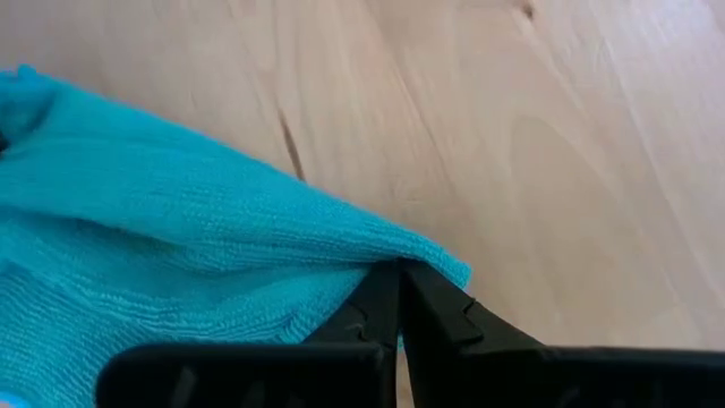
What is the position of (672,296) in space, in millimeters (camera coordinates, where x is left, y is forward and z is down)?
(-89, 105, 26)

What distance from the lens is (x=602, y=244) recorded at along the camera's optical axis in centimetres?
10.7

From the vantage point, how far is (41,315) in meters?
0.116

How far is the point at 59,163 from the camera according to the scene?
0.391ft

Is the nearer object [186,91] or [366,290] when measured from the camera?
[366,290]

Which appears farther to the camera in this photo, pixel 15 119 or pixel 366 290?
pixel 15 119

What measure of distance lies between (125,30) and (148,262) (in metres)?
0.078

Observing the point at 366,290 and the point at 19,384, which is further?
the point at 19,384

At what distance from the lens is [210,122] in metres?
0.119

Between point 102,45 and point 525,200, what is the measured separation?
148 mm

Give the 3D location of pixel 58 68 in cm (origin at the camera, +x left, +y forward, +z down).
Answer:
(10.4, 12.3, -4.7)

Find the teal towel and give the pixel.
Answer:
(421, 255)

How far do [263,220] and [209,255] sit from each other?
0.022 metres

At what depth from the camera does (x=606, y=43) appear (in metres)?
0.108

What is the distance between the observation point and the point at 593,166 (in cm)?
10.7

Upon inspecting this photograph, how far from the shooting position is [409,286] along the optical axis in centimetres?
8.4

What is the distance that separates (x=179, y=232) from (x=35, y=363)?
2.37 inches

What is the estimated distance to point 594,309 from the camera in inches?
4.34
